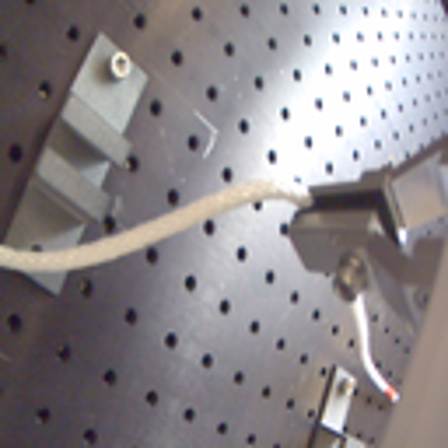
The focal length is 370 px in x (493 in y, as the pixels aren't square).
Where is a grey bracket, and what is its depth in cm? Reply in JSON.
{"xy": [64, 194], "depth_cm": 12.4}
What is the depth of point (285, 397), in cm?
22.9
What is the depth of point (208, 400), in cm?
19.5
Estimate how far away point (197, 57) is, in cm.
18.8
